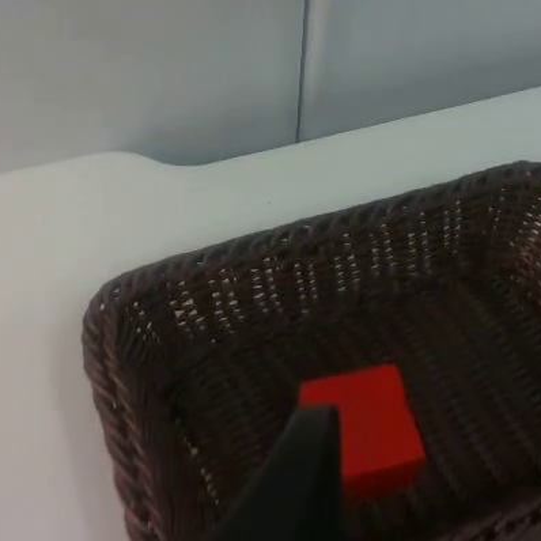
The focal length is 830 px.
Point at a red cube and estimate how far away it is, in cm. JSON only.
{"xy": [382, 449], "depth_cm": 38.6}
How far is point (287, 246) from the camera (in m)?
0.441
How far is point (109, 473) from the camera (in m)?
0.433
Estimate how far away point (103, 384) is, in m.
0.386
